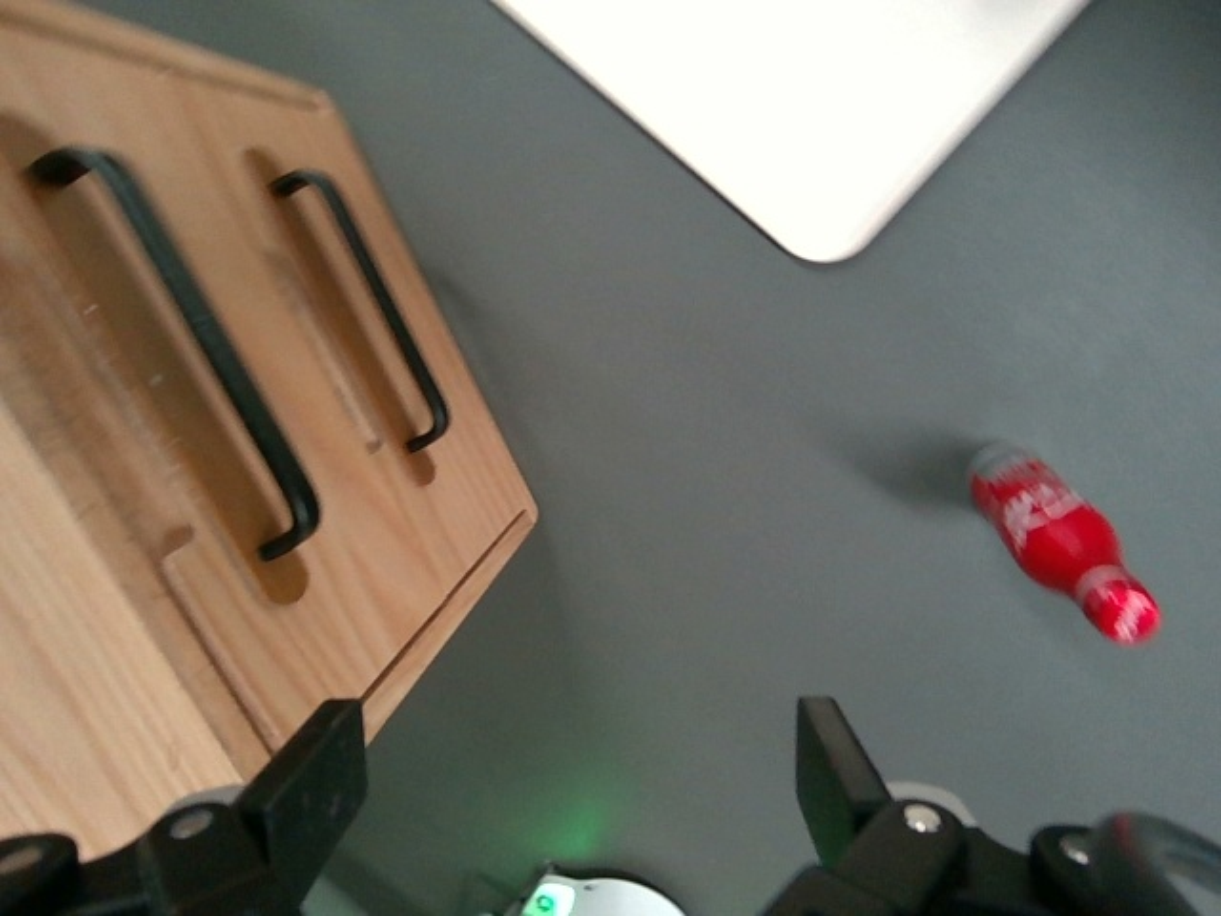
Checking the black handle at (x=69, y=163) against the bottle at (x=1061, y=542), the farther from the camera turns out to be the bottle.
The real-world width of the bottle at (x=1061, y=542) is close to 5.2 centimetres.
Going straight from the black handle at (x=69, y=163) to the bottle at (x=1061, y=542) covers 49.0 centimetres.
